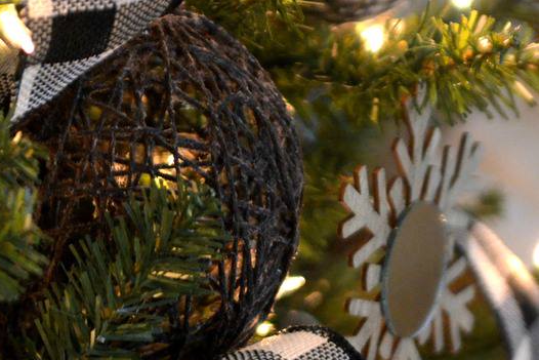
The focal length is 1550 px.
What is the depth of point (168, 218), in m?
0.402
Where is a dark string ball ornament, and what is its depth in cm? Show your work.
Pixel: (190, 142)
Edge pixels: (133, 40), (243, 340)
Size in pixels = √((243 - 133)² + (340 - 40)²) = 320 px
Real size ≈ 8.8 cm
Distance = focal length · real size / size in pixels = 1550 · 8.8 / 320 = 42.6 cm
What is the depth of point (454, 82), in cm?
53.0
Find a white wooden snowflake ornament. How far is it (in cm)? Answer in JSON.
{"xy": [412, 245], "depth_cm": 59.7}
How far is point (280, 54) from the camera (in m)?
0.568
